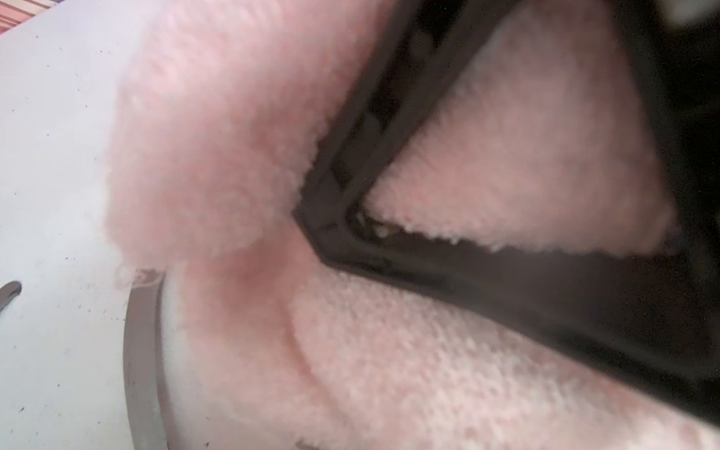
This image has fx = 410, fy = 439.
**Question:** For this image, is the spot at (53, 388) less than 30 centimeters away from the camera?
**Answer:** yep

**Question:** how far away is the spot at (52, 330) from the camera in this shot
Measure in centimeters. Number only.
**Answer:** 22

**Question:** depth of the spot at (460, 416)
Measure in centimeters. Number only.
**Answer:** 6

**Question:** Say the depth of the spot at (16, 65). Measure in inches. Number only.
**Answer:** 13

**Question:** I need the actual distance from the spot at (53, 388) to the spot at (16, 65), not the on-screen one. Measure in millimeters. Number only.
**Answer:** 242

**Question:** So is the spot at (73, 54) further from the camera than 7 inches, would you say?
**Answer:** yep

